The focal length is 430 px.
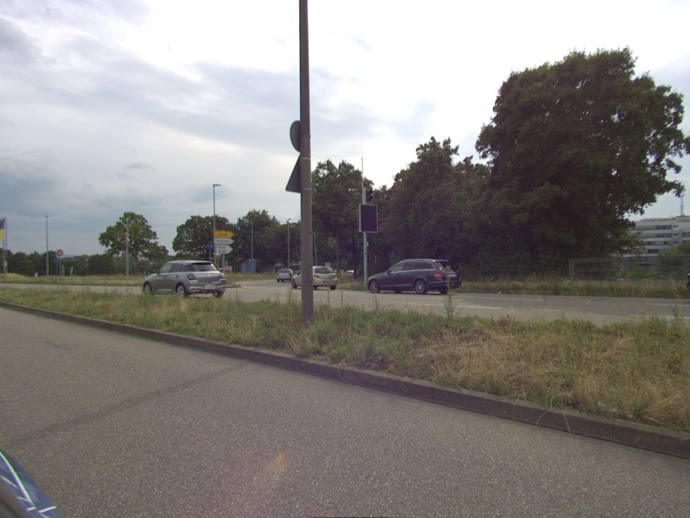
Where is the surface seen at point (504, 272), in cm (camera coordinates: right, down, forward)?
(897, 71, 2403)

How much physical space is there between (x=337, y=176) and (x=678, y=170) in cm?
2677

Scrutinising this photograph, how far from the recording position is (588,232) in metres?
21.4

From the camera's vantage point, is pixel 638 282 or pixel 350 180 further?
pixel 350 180

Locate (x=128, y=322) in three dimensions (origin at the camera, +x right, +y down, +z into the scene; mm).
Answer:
(-5175, 1467, 10400)

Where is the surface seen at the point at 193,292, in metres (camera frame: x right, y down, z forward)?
(-5.36, 1.13, 15.33)

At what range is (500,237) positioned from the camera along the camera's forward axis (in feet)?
83.5

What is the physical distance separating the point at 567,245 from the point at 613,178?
4.03m

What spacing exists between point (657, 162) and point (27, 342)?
26272 mm

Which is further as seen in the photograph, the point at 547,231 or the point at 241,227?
the point at 241,227

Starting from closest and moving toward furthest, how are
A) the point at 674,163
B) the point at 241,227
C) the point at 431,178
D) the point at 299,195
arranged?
the point at 299,195
the point at 674,163
the point at 431,178
the point at 241,227

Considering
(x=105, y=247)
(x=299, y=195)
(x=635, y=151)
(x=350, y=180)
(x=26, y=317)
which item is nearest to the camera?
(x=299, y=195)

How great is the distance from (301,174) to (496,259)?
19.2m

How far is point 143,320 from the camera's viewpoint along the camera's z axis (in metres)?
10.7

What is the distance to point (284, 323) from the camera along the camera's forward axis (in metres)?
8.65

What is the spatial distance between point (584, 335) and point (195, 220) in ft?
245

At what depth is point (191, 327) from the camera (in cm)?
906

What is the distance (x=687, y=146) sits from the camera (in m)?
21.1

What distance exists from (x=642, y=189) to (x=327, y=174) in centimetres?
2880

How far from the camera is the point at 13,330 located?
38.1 ft

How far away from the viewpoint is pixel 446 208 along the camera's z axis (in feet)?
97.1

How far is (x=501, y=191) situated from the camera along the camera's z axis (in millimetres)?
22489

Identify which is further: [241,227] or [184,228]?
[241,227]
